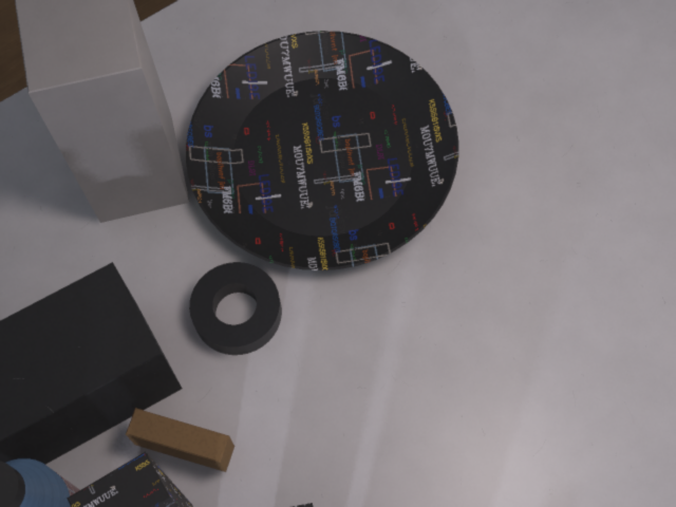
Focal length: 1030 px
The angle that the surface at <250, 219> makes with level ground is 24°.
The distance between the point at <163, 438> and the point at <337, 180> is 24 centimetres.
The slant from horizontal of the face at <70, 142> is 90°.
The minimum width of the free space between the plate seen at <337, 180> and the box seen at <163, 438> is 13 centimetres.
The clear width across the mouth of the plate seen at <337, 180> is 21 centimetres.
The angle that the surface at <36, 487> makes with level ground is 67°.
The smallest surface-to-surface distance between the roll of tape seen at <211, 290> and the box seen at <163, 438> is 6 centimetres.
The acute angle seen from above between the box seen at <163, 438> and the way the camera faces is 70°.
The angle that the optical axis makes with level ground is 66°.
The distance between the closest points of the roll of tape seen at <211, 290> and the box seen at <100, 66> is 7 centimetres.
